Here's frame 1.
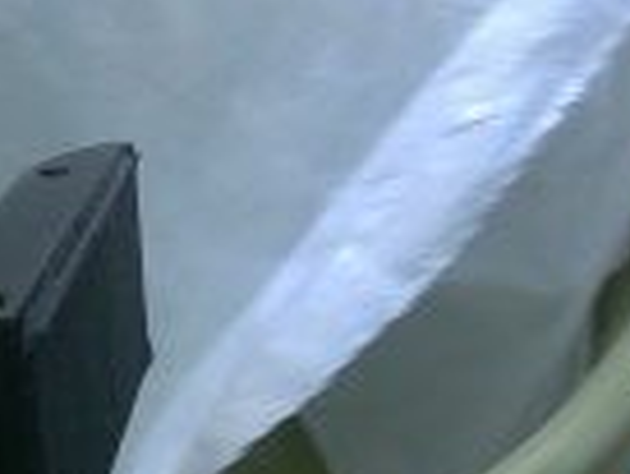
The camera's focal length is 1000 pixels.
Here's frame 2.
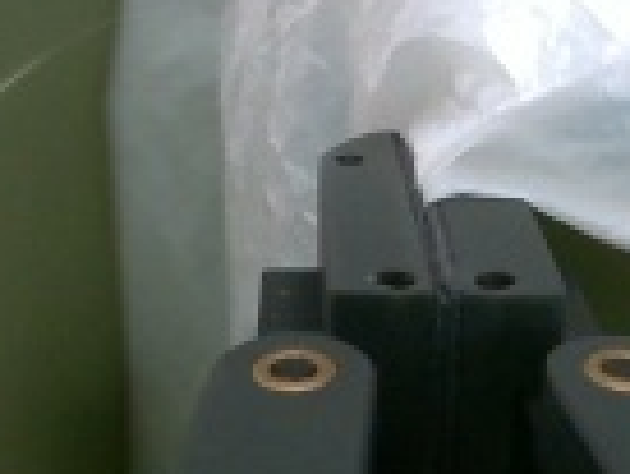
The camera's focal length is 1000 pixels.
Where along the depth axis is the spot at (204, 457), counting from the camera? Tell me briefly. Approximately 7 cm.
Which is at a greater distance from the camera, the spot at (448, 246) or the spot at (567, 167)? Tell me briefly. The spot at (567, 167) lies farther out.
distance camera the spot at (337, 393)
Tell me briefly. I'd say 7 cm.
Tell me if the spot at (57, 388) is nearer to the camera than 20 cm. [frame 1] yes
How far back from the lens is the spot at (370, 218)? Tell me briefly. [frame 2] 10 cm from the camera.
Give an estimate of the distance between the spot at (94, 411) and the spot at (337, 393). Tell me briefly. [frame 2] They're about 22 cm apart.
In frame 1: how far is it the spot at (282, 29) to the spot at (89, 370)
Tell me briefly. Best guess: 12 cm.
